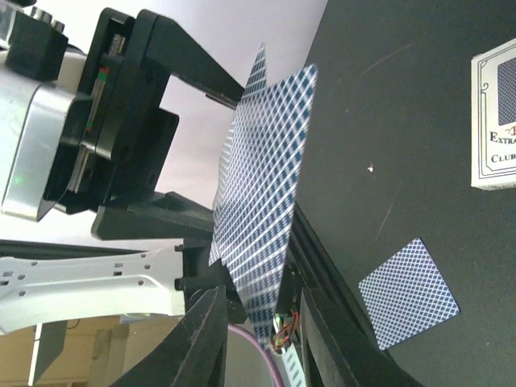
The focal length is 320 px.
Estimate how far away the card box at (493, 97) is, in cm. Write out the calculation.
True span ~ 9.0 cm
Endpoints: (493, 48), (493, 189)
Span in pixels = 189 - 48 = 141 px
Distance from the camera = focal length * true span / span in pixels = 320 * 9.0 / 141 = 20.4 cm
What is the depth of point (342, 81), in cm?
39.0
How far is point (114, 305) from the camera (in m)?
0.323
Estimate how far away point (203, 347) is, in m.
0.061
